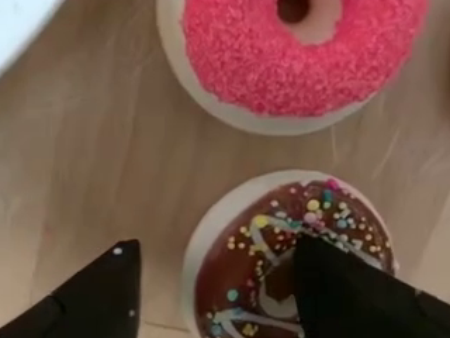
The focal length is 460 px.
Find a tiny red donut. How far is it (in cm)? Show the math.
Position in the image: (281, 78)
Endpoints: (183, 14), (423, 14)
Apparent span = 423 - 183 = 240 px
Real span ≈ 4.3 cm
Depth = focal length · real span / apparent span = 460 · 4.3 / 240 = 8.2 cm
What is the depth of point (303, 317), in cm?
9.7
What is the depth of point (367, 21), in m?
0.081
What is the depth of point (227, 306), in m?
0.102
